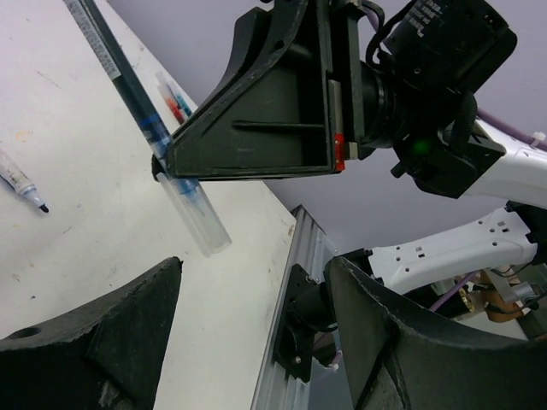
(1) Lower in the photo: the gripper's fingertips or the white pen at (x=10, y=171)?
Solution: In the photo, the gripper's fingertips appear lower than the white pen at (x=10, y=171).
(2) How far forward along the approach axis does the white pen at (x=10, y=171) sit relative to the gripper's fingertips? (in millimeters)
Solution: About 137 mm, forward only.
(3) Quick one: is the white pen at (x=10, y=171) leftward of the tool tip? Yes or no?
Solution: Yes.
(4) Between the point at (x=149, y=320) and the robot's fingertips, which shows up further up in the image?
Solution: The robot's fingertips are further up in the image.
